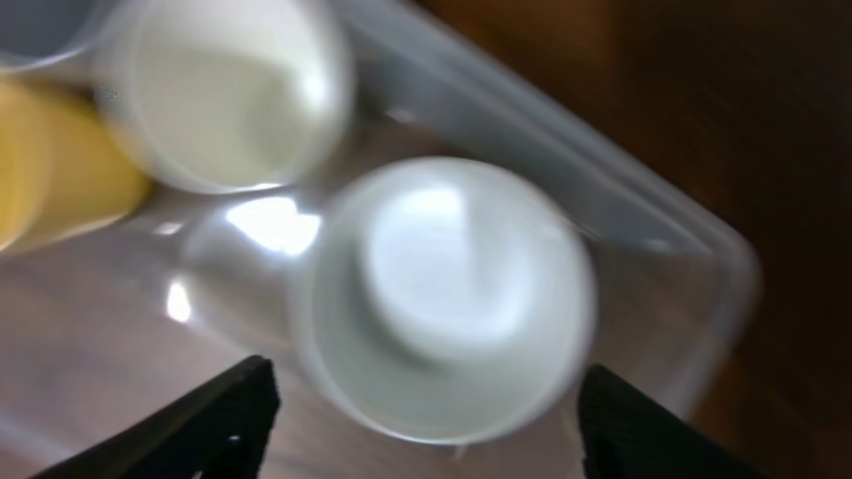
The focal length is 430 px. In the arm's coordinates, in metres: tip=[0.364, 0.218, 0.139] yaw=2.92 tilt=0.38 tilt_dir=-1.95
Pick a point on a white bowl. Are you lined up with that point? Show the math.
White bowl: at (445, 300)
Going straight down, the gripper lands at: (408, 295)
Gap right in the picture ≈ 0.018 m
Gap up in the picture ≈ -0.003 m
Picture right, in the arm's axes = (cos(yaw), sin(yaw)) = (cos(2.92), sin(2.92)) = (-0.976, 0.220)
Picture up, in the arm's axes = (-sin(yaw), cos(yaw)) = (-0.220, -0.976)
Move = gap right × picture right + gap up × picture up = 0.018 × (-0.976, 0.220) + (-0.003) × (-0.220, -0.976) = (-0.017, 0.007) m
Goal = tip + move = (0.364, 0.218) + (-0.017, 0.007) = (0.347, 0.225) m
Length of the move = √((-0.017)² + 0.007²) = 0.018 m
Lined up (within 0.02 m)? 0.018 < 0.02, so yes
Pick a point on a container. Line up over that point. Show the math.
Container: at (167, 305)
Going straight down, the gripper lands at: (408, 295)
Gap right in the picture ≈ -0.134 m
Gap up in the picture ≈ -0.012 m
Picture right, in the arm's axes = (cos(yaw), sin(yaw)) = (cos(2.92), sin(2.92)) = (-0.976, 0.220)
Picture up, in the arm's axes = (-sin(yaw), cos(yaw)) = (-0.220, -0.976)
Move = gap right × picture right + gap up × picture up = -0.134 × (-0.976, 0.220) + (-0.012) × (-0.220, -0.976) = (0.133, -0.018) m
Goal = tip + move = (0.364, 0.218) + (0.133, -0.018) = (0.497, 0.200) m
Length of the move = √(0.133² + (-0.018)²) = 0.134 m
Already lined up (within 0.02 m)? 0.134 ≥ 0.02, so no
